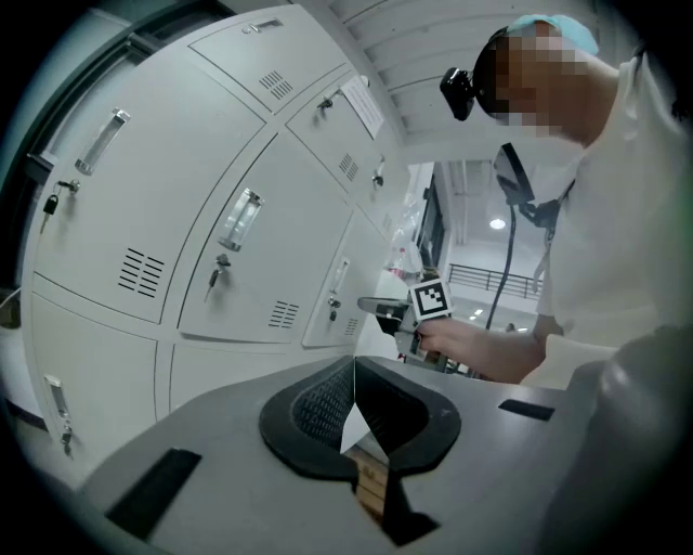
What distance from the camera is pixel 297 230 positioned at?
1.175 ft

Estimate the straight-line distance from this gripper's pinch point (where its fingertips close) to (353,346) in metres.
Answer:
0.569

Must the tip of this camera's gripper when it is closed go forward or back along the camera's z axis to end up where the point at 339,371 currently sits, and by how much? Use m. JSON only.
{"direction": "back", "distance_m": 0.021}

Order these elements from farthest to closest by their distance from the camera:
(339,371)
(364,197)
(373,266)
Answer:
(373,266), (364,197), (339,371)

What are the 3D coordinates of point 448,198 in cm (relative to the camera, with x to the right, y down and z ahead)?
(283.8, -223.9, 405.0)

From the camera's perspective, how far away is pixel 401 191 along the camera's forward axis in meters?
0.729

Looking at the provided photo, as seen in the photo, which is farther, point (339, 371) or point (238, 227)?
point (238, 227)

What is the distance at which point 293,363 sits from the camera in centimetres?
41.4

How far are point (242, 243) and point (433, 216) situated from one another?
5.059m

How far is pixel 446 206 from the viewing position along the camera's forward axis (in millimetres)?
4329

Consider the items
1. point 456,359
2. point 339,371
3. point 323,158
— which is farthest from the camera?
point 323,158

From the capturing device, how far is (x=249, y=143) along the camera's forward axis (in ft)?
0.761

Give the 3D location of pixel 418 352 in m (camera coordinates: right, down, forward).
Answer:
(0.137, 0.154, 0.299)

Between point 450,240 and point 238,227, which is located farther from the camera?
point 450,240

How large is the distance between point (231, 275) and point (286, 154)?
27.8 centimetres

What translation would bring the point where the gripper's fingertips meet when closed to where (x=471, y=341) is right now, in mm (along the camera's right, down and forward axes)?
(204, 62, 127)

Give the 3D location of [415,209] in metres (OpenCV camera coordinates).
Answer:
(0.480, -0.494, 1.116)

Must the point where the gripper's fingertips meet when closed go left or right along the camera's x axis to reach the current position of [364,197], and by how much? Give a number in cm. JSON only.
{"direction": "right", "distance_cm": 4.0}

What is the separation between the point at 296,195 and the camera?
336 millimetres

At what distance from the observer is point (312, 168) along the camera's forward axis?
1.154 feet

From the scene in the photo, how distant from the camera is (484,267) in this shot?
4810 mm

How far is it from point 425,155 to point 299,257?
170.9 centimetres

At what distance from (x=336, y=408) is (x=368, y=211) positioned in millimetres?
569

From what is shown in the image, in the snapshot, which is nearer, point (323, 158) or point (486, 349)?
point (486, 349)

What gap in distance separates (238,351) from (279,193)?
13.69 inches

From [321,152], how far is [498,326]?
6530 mm

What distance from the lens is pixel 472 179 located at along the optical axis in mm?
3383
